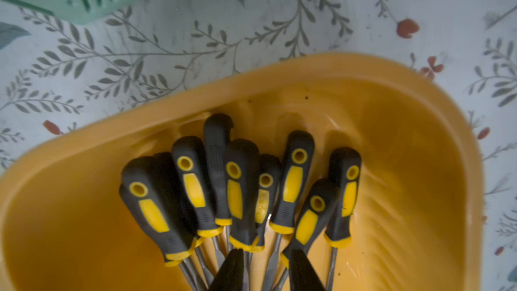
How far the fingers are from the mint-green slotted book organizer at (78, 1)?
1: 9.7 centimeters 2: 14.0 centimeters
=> 2
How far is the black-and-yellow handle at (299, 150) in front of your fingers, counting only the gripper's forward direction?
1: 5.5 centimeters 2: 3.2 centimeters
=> 2
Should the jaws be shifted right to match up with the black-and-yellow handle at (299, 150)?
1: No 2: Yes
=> 2
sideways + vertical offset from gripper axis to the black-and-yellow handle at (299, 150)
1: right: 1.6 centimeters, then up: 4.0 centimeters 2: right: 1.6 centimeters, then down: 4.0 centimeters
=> 1
